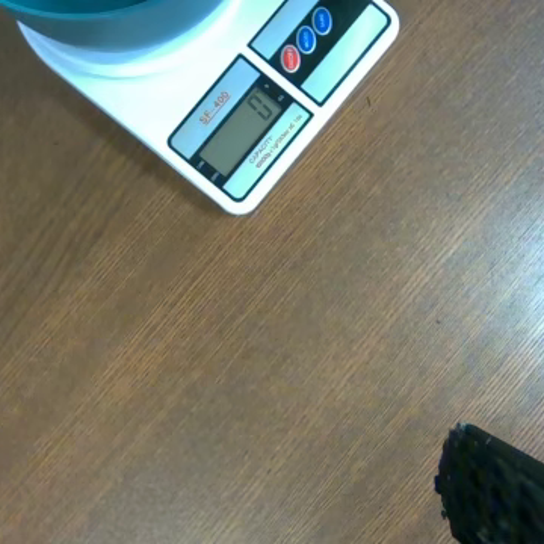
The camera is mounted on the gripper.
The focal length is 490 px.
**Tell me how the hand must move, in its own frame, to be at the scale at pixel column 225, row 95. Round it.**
0 centimetres to the right, 4 centimetres up, 23 centimetres forward

